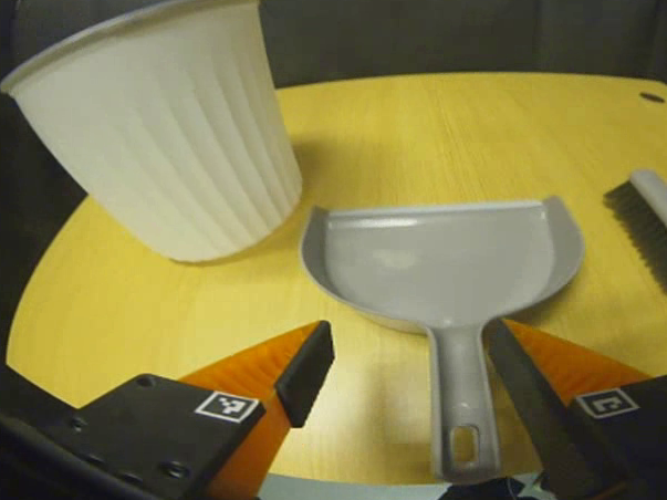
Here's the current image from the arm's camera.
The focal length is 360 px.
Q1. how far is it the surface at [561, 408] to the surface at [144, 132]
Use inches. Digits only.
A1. 8.5

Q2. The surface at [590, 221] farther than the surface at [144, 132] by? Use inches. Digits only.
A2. 2.1

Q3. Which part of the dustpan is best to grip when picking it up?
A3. Its handle

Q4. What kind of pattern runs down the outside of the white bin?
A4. Slanted, wavy ridges

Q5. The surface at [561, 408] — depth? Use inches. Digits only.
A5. 2.8

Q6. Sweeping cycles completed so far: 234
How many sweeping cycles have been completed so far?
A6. 234 sweeping cycles have been completed so far.

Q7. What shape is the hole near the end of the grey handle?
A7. The hole is a rounded oblong.

